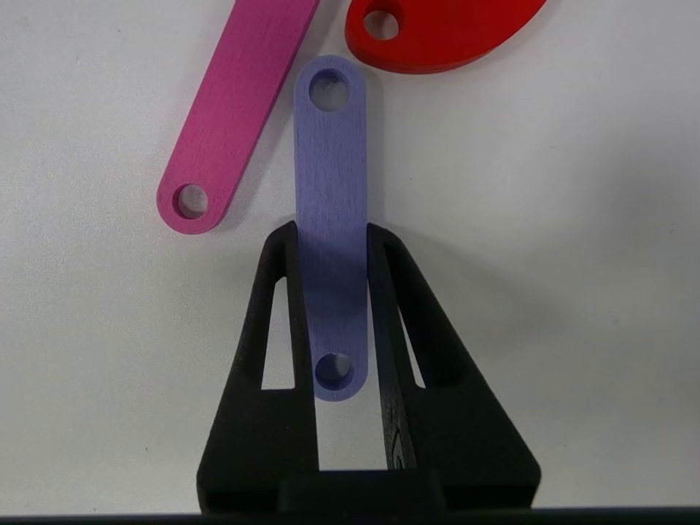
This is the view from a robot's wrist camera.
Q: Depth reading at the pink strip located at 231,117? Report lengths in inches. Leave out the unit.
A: 4.5
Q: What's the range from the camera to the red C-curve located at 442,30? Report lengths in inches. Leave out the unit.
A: 4.6
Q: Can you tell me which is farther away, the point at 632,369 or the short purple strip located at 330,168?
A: point at 632,369
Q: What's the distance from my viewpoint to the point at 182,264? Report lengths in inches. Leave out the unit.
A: 4.9
